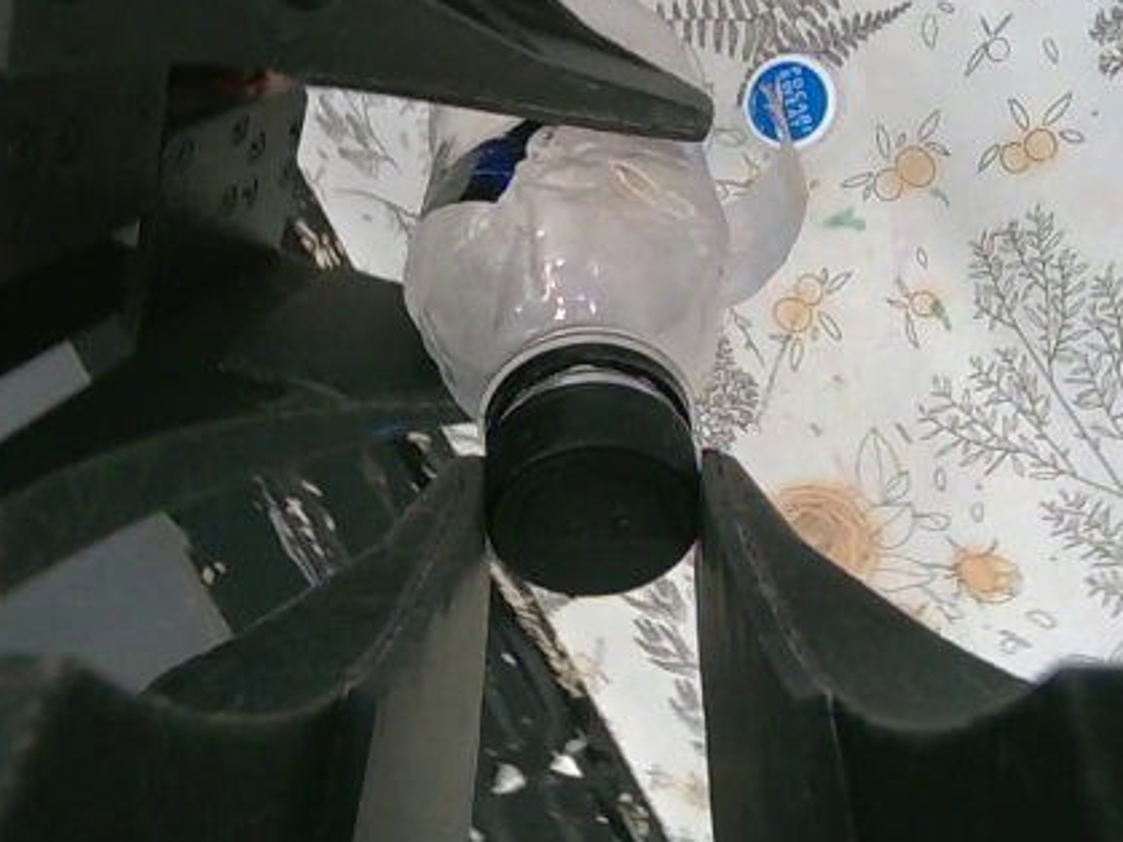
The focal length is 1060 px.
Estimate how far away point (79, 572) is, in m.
0.482
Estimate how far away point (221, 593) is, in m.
0.453
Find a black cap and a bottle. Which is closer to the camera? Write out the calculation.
Black cap: at (588, 449), depth ≈ 13.4 cm
Bottle: at (582, 261), depth ≈ 16.0 cm
Depths: 13.4 < 16.0
Closer: black cap
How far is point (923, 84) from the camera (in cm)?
32.2
